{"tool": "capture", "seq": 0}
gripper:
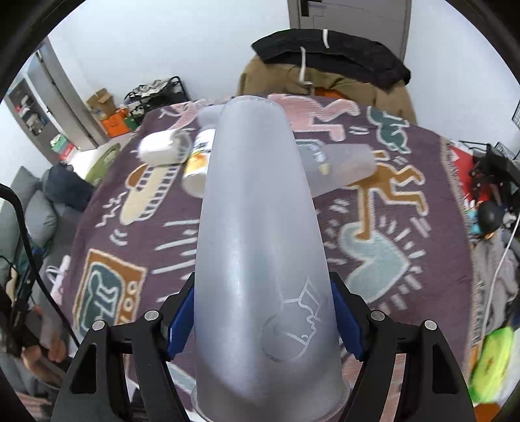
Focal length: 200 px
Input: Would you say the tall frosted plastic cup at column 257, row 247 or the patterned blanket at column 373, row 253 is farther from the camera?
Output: The farther one is the patterned blanket.
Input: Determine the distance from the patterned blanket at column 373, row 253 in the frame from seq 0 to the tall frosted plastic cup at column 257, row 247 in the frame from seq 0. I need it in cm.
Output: Roughly 22.5 centimeters.
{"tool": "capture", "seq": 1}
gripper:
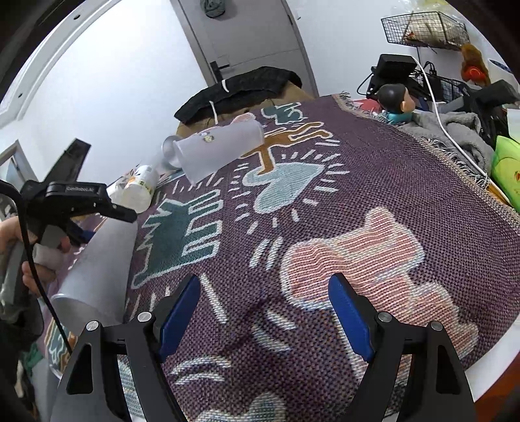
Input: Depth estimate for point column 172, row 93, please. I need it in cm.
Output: Looks like 132.0 centimeters.
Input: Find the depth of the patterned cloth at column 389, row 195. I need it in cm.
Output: I'd estimate 16.6 centimeters.
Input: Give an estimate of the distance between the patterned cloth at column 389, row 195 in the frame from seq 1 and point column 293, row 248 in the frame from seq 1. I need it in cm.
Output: Looks like 10.9 centimeters.
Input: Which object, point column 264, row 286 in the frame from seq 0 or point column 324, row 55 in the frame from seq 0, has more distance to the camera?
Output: Point column 324, row 55 in the frame from seq 0, by depth.
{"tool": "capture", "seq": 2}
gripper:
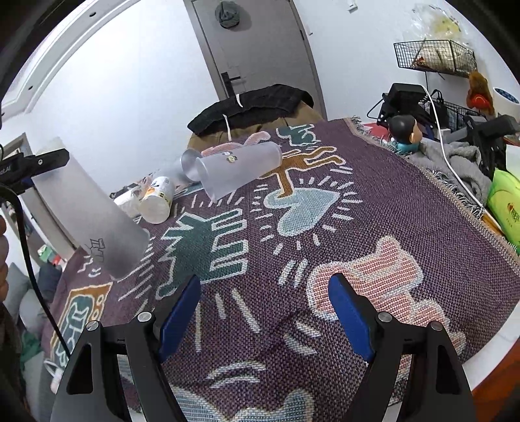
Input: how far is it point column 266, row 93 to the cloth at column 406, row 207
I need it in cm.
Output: Straight line: 65.4 centimeters.
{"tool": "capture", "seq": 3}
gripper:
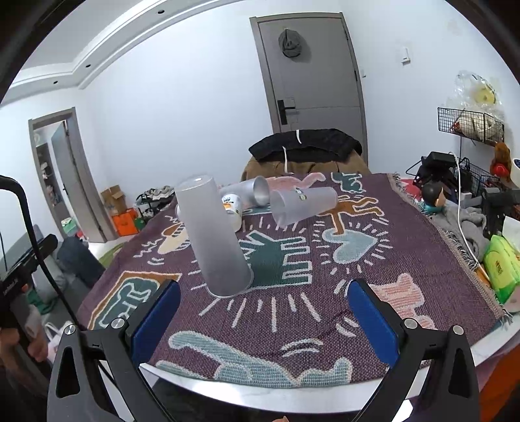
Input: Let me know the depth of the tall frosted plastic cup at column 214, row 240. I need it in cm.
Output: Maybe 26.5 centimeters.
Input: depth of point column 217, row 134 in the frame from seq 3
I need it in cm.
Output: 176.4 centimeters.
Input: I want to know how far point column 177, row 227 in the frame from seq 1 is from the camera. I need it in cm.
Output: Looks like 25.1 centimeters.
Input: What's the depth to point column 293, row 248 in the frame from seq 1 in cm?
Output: 16.3 centimeters or so.
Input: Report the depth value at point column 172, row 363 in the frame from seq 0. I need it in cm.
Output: The camera is 20.5 centimeters from point column 172, row 363 in the frame from seq 0.
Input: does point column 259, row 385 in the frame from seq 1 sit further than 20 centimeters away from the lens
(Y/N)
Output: N.
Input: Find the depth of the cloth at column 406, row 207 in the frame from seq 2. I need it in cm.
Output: Roughly 20.7 centimeters.
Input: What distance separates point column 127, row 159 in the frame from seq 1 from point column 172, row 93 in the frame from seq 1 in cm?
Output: Close to 80.3 centimeters.
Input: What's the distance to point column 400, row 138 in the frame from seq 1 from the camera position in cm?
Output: About 22.2 centimeters from the camera.
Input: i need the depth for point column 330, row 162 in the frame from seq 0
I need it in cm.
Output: 23.8 centimeters or so.
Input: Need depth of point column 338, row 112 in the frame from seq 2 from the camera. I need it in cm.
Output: 134.5 centimeters, roughly.
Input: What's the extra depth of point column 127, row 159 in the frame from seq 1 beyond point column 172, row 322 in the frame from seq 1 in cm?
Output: Point column 127, row 159 in the frame from seq 1 is 153.3 centimeters farther back.
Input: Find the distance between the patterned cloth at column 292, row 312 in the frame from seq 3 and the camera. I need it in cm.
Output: The depth is 25.8 centimeters.
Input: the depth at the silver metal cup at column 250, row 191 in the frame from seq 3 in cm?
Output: Its depth is about 53.5 centimeters.
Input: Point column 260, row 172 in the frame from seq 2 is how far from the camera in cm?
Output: 36.3 centimeters, roughly.
